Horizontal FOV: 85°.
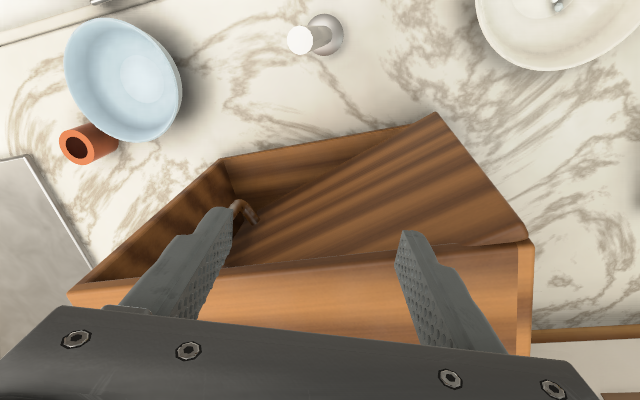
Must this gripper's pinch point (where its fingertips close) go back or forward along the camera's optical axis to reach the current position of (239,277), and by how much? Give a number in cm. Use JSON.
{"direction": "forward", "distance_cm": 5.2}

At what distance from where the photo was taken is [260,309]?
224mm

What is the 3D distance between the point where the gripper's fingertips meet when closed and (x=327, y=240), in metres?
0.131

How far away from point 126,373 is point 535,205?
0.514 meters

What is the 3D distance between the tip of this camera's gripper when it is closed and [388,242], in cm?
8.9

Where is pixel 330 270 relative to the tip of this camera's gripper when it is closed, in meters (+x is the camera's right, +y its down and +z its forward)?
(0.008, 0.023, 0.040)

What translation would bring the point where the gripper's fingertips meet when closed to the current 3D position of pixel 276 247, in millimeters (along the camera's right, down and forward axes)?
(-41, 29, 181)

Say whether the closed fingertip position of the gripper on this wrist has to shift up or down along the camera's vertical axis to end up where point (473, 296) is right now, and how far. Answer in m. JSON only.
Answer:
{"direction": "down", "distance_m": 0.037}

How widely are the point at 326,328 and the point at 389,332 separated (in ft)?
0.131

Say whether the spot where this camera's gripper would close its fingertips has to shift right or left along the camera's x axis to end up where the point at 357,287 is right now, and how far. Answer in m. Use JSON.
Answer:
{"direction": "right", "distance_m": 0.024}

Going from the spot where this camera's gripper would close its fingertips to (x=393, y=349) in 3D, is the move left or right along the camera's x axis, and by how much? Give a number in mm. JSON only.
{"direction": "right", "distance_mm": 17}

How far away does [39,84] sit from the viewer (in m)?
0.475

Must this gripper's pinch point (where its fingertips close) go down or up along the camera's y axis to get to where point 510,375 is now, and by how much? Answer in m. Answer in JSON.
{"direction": "down", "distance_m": 0.018}

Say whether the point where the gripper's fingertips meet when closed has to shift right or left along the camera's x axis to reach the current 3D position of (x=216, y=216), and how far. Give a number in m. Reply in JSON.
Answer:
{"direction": "left", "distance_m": 0.042}

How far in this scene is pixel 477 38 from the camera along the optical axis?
0.385 meters

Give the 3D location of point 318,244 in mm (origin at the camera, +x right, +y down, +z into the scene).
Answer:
(-1, 38, 296)

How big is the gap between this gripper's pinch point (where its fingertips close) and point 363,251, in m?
0.090

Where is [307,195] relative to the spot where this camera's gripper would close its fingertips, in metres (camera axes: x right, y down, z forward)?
(-0.014, -0.023, 0.264)

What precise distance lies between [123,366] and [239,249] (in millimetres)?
349

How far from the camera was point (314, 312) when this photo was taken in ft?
0.720
